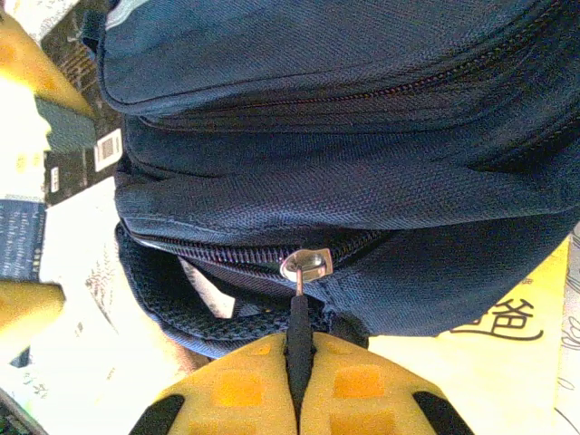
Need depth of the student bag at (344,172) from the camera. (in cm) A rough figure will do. 9
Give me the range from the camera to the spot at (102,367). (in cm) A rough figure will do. 31
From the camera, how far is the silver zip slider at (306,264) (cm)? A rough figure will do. 9
